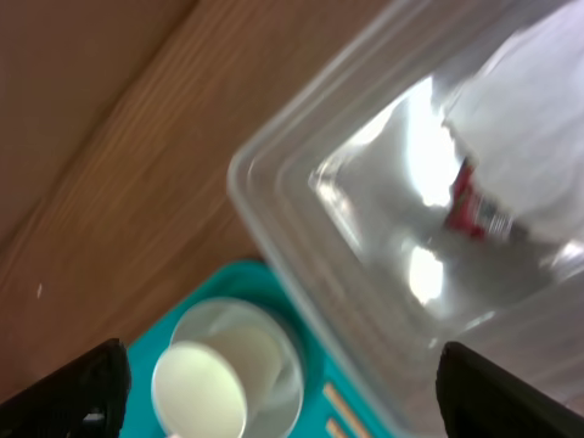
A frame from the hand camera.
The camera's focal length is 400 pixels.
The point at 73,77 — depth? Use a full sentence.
In camera coordinates, the point at 73,77 has a depth of 13.5 inches.
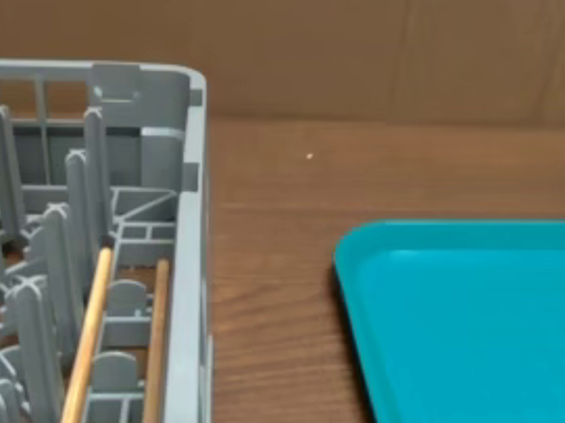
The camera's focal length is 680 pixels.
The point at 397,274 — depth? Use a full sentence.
In camera coordinates, the point at 397,274 has a depth of 16.4 inches.
